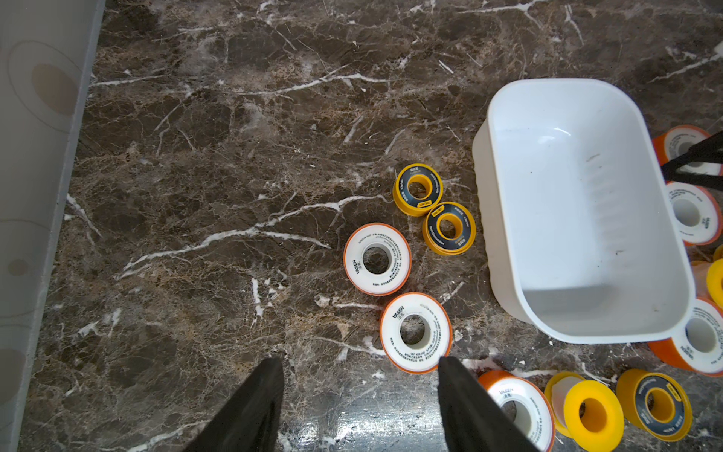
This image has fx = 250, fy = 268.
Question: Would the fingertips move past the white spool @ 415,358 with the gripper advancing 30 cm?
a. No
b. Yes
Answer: b

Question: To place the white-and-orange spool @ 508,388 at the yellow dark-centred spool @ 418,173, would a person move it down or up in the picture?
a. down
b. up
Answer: b

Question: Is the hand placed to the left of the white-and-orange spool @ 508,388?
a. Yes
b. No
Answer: a

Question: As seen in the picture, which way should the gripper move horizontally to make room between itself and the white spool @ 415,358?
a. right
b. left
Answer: b

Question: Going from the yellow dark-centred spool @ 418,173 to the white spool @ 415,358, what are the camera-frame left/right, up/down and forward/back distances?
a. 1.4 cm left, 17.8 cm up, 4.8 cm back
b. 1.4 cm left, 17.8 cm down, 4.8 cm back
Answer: b

